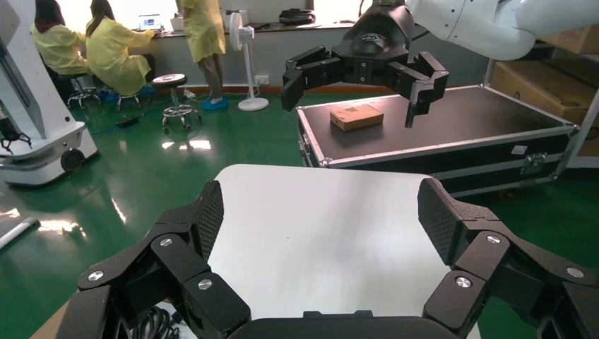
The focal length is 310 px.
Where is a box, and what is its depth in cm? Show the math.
Pixel: (352, 118)
Endpoints: (332, 122), (379, 112)
Apparent size = √((379 − 332)² + (122 − 112)²) = 48 px
True size ≈ 26.0 cm
Distance from the camera = focal length × true size / apparent size = 310 × 26.0 / 48 = 167.9 cm
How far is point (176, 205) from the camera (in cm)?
201.9
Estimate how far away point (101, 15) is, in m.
3.152
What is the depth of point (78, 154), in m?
2.366
